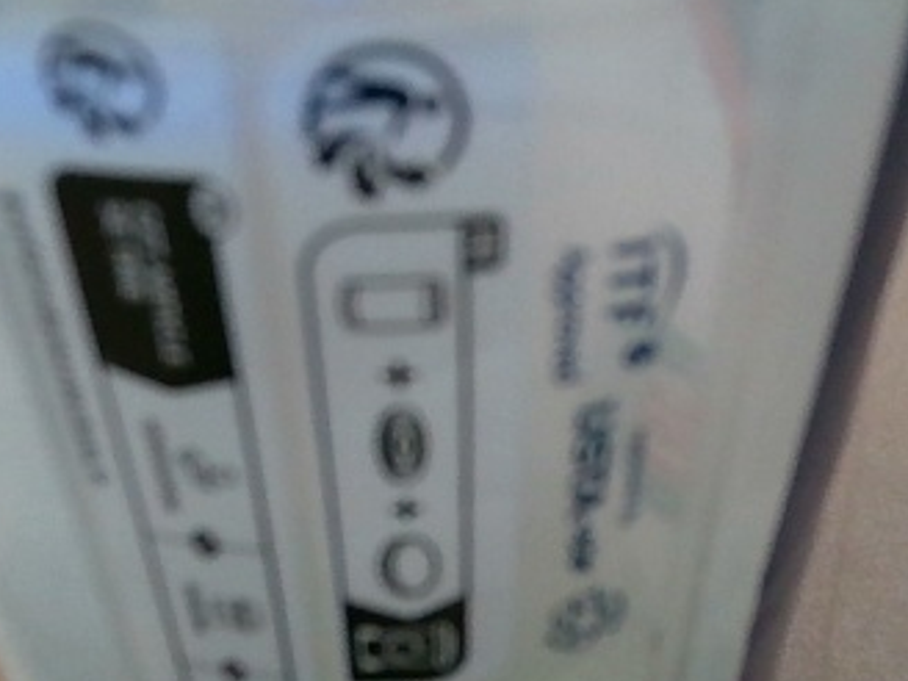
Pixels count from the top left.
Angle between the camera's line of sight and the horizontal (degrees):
44 degrees
